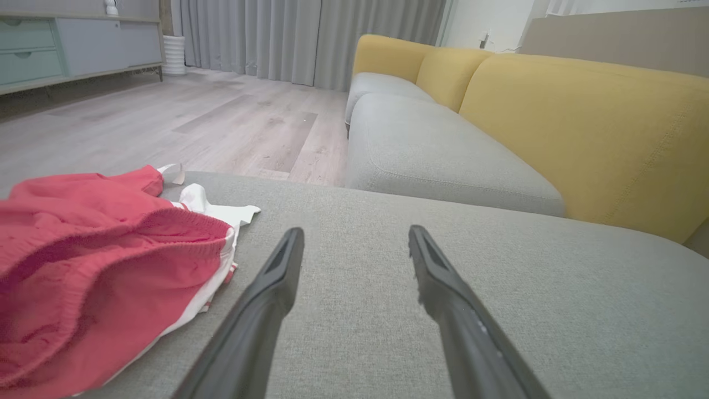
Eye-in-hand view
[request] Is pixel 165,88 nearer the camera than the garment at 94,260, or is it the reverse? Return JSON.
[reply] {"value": "garment at 94,260"}
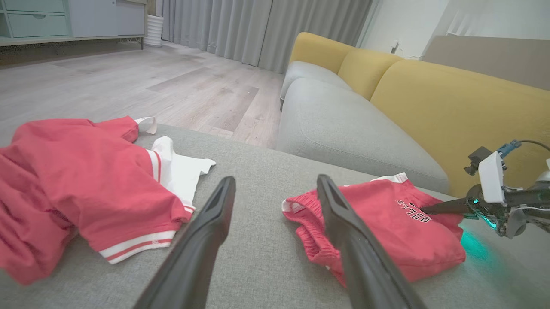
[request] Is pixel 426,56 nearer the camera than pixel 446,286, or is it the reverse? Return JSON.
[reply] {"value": "pixel 446,286"}
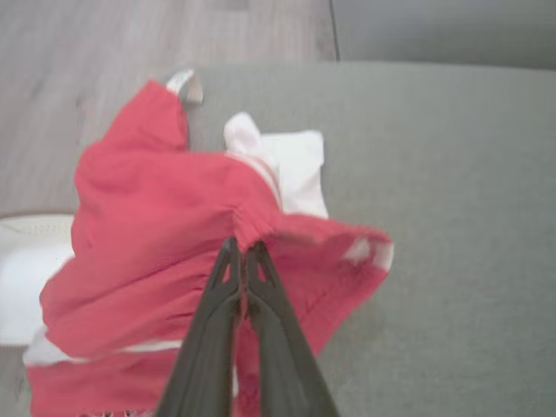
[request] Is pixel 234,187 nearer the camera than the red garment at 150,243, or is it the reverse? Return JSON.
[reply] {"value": "red garment at 150,243"}
